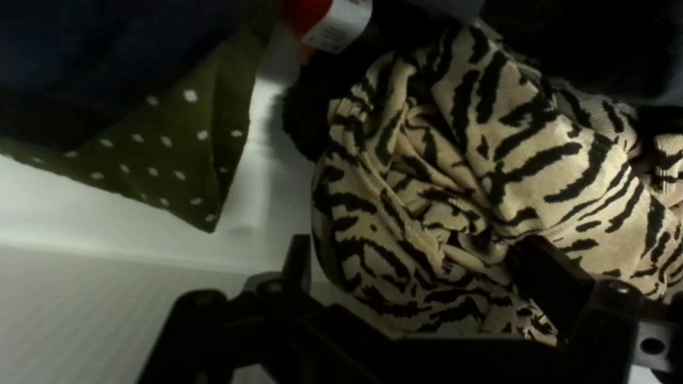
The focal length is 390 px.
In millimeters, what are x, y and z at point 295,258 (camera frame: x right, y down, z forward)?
(-16, 22, 134)

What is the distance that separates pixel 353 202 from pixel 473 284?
56 mm

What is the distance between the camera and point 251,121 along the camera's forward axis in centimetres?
18.5

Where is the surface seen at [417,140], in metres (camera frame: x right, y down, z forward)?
(0.027, -0.020, 0.142)

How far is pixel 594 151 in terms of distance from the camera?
12.9 cm

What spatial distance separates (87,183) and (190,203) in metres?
0.04

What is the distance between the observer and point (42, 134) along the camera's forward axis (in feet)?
0.44

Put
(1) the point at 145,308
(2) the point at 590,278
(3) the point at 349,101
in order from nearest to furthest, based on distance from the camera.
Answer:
(2) the point at 590,278, (3) the point at 349,101, (1) the point at 145,308

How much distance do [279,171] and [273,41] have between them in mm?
61

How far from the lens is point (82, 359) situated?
15.6 centimetres

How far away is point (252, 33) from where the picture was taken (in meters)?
0.15

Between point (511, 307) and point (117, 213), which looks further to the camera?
point (117, 213)

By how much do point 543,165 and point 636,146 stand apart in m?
0.05

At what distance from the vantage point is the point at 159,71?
11.8 cm

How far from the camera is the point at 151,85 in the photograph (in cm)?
12.1

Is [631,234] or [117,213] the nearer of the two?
[631,234]

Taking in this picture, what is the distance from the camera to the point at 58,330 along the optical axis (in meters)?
0.17
